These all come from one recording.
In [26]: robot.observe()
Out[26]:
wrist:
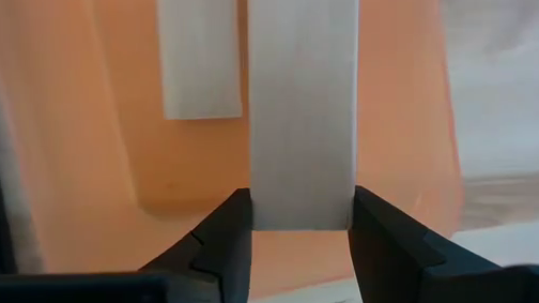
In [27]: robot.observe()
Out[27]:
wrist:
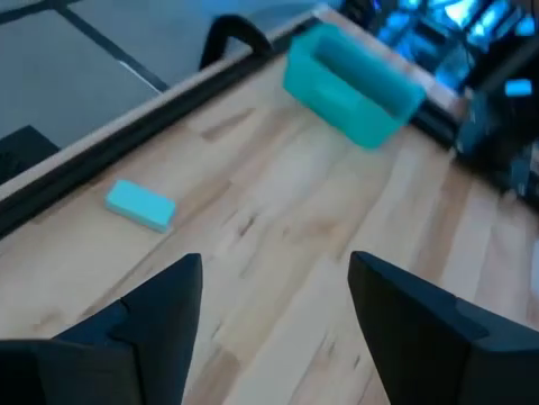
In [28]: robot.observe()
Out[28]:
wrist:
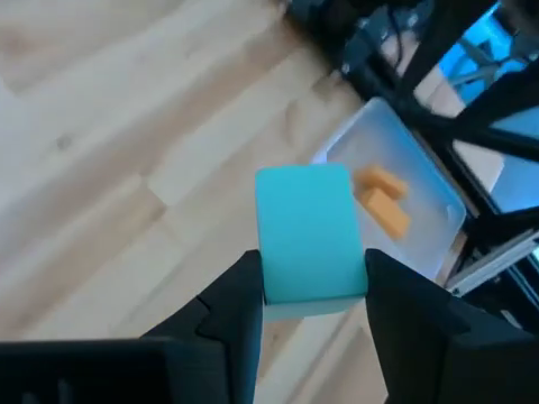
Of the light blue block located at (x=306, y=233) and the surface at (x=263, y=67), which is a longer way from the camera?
surface at (x=263, y=67)
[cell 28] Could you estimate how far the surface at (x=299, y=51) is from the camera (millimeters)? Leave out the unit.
461
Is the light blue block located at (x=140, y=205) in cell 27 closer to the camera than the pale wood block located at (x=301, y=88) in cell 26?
no
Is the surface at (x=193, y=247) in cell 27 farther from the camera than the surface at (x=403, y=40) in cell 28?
no
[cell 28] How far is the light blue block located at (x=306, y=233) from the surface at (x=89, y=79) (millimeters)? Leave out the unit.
316
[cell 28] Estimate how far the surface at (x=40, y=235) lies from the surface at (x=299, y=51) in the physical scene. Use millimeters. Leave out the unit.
353
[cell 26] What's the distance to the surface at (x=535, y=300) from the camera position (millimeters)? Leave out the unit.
38
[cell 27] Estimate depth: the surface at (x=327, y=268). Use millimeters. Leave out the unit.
392
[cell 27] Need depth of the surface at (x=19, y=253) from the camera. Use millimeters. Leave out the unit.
286
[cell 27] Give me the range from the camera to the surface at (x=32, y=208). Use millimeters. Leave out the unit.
303
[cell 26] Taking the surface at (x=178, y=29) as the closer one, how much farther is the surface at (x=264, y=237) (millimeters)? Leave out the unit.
46
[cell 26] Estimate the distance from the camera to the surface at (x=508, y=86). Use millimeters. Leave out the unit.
182
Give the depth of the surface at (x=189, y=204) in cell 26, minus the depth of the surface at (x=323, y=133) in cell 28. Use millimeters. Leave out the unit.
-279
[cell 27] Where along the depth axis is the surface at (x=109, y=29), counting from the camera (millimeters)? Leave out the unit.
1813
